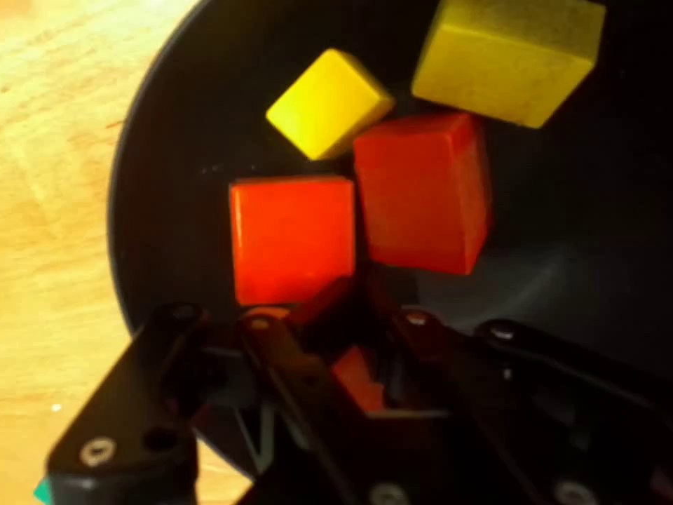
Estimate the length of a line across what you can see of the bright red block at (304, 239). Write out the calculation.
Real size ≈ 3.5 cm
Edge pixels: (232, 243), (354, 237)
Apparent size = √((354 - 232)² + (243 - 237)²) = 122 px
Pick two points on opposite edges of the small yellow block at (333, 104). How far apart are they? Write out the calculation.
Real size ≈ 2.7 cm
Edge pixels: (293, 144), (367, 71)
Apparent size = √((367 - 293)² + (144 - 71)²) = 104 px
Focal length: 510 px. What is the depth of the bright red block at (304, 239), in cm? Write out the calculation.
Depth = focal length · real size / apparent size = 510 · 3.5 / 122 = 14.6 cm
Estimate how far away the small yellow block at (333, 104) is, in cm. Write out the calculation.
Depth = focal length · real size / apparent size = 510 · 2.7 / 104 = 13.2 cm
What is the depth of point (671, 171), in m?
0.150
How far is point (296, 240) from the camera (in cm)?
14.6
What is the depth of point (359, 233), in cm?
16.1
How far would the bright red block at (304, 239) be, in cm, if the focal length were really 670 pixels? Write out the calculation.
Depth = focal length · real size / apparent size = 670 · 3.5 / 122 = 19.2 cm
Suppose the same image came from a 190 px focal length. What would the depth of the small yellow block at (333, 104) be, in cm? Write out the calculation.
Depth = focal length · real size / apparent size = 190 · 2.7 / 104 = 4.9 cm
